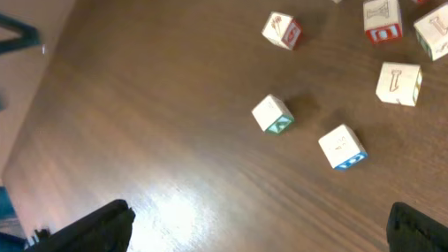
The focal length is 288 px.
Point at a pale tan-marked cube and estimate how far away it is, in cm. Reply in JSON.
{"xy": [398, 83], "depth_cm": 25.0}
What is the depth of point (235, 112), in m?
0.385
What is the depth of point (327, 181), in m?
0.294
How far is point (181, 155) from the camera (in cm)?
42.1
